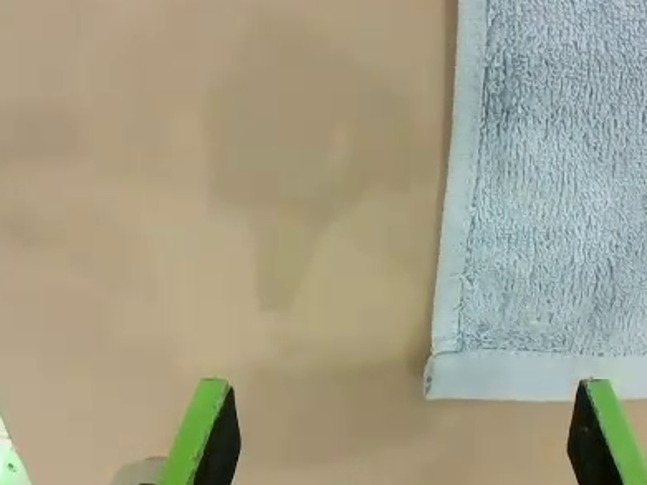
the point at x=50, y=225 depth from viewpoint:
16.3 centimeters
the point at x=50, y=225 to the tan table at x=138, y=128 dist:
4.2 centimeters
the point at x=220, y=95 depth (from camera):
14.5 centimeters
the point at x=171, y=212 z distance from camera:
15.8 centimeters
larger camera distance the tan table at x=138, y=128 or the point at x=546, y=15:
the tan table at x=138, y=128
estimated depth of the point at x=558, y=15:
13.0 centimeters
